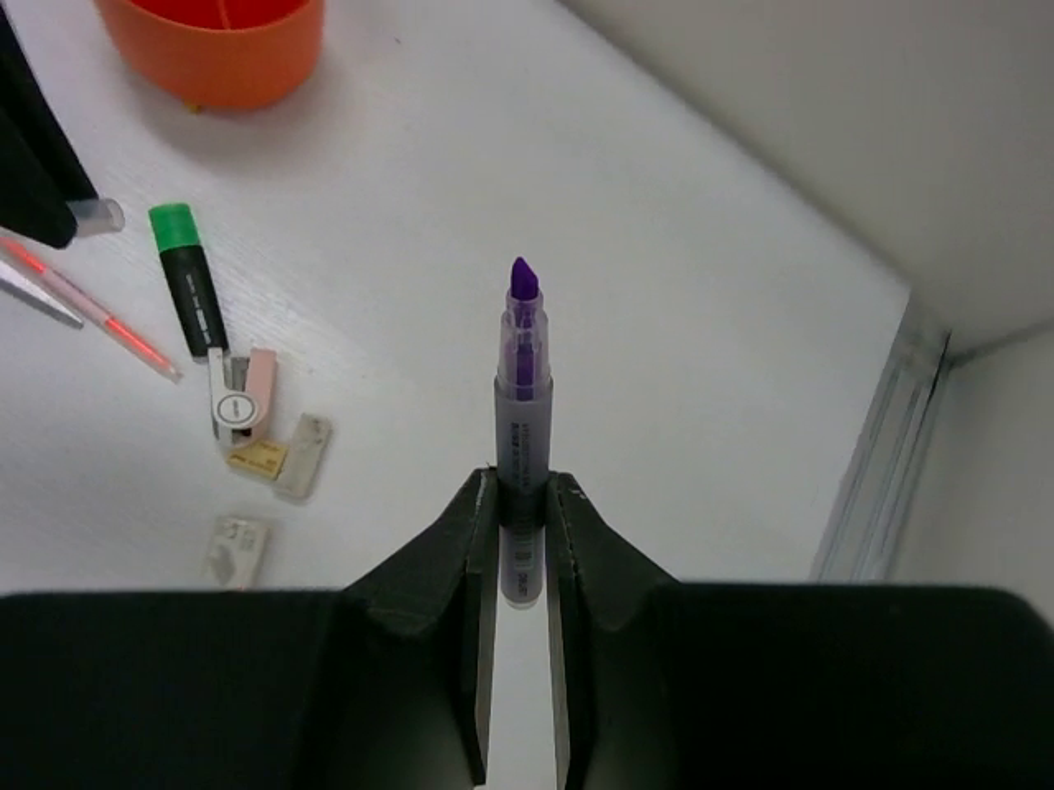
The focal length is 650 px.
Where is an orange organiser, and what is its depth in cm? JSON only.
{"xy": [218, 53], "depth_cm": 40.2}
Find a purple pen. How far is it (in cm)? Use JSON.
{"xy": [524, 379], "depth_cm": 11.3}
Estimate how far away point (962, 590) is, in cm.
3.4
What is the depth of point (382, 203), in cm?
49.6
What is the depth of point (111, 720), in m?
0.030
